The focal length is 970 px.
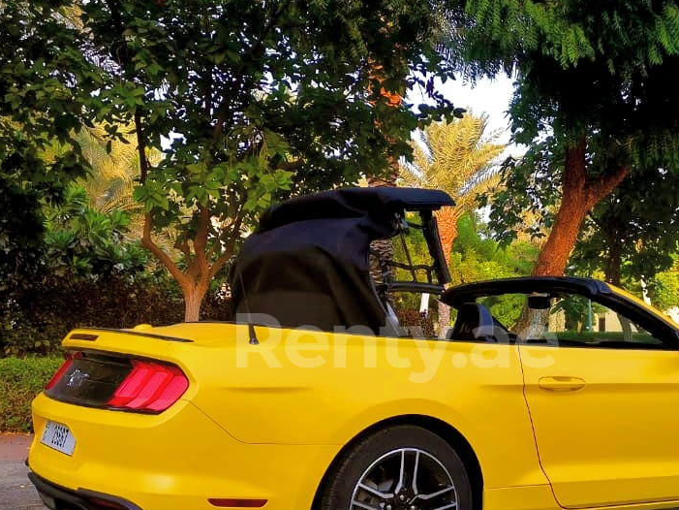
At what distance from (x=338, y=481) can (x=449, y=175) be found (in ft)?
72.2

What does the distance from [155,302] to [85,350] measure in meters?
8.42

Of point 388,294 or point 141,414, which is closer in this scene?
point 141,414

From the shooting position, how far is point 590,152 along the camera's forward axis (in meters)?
10.8

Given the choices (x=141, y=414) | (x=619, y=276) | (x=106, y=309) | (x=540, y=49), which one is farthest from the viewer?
(x=619, y=276)

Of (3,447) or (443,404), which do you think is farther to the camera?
(3,447)

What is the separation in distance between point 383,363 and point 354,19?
642 cm

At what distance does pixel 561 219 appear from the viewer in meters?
10.6

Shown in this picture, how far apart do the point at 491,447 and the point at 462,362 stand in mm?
431

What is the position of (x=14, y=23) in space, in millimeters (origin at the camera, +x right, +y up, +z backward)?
(-3426, 2420, -10745)

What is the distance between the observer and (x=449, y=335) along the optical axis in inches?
222

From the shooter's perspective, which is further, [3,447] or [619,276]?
[619,276]

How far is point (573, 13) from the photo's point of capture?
839 cm

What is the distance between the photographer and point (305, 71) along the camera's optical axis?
11.0 metres

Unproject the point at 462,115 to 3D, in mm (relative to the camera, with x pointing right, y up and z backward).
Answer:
(1477, 1654, -11729)

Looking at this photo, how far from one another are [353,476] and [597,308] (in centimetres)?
287

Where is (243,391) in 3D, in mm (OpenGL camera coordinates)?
(-402, -573, -4081)

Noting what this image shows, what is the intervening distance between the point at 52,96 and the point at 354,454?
649 centimetres

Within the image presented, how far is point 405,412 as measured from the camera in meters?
4.33

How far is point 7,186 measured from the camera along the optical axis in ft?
37.5

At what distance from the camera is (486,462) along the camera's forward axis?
455 centimetres

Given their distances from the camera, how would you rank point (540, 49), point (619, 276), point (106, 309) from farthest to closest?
point (619, 276)
point (106, 309)
point (540, 49)

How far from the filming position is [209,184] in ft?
31.6
